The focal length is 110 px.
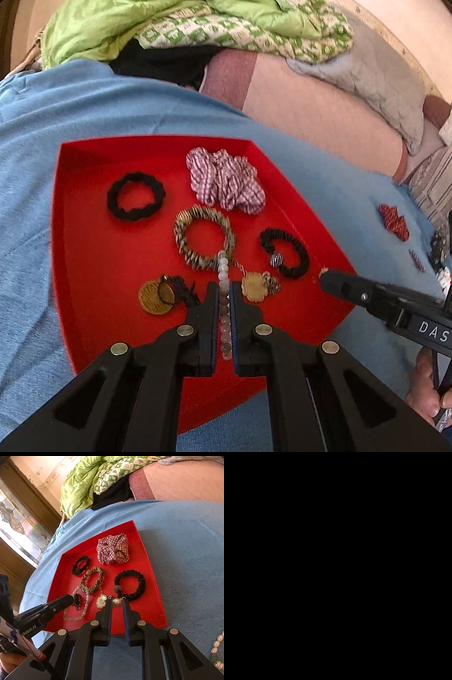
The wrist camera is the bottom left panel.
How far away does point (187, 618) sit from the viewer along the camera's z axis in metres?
0.100

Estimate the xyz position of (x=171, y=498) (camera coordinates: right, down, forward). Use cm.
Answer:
(23.6, -29.1, 31.2)

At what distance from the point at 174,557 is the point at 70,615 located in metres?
0.232

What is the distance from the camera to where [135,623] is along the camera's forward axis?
76mm

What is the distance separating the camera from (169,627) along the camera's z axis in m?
0.106

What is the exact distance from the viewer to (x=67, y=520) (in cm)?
69.9

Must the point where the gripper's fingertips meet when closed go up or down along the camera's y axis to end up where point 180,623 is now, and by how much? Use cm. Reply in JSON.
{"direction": "down", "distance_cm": 2.5}

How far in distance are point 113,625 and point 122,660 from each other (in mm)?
59

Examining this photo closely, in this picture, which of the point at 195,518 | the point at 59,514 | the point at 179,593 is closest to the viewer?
the point at 179,593

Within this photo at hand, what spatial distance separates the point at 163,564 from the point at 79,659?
0.577ft

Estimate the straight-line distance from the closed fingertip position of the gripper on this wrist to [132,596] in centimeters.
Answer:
3.5

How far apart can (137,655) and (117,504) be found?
0.496 m

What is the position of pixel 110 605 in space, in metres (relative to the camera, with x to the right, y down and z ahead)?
(-0.001, 0.038, 0.102)

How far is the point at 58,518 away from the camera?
949 mm

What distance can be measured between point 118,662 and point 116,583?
128 mm

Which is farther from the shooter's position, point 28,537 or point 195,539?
point 28,537

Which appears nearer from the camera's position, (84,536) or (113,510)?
(84,536)

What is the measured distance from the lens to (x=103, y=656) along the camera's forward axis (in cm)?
11.9

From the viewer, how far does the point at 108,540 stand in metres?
0.231

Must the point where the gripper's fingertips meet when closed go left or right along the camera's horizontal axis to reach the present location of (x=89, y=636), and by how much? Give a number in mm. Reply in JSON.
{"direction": "left", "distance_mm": 22}

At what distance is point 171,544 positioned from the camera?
182 mm

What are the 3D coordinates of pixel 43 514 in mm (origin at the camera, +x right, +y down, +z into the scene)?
(-692, -551, 805)

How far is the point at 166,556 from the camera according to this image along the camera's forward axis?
0.570ft

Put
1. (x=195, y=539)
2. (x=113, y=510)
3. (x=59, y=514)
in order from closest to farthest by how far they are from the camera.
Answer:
(x=195, y=539), (x=113, y=510), (x=59, y=514)

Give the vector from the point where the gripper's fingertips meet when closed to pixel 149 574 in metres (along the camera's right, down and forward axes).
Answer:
(0.057, -0.035, 0.042)

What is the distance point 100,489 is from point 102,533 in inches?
14.46

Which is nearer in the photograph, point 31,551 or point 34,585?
point 34,585
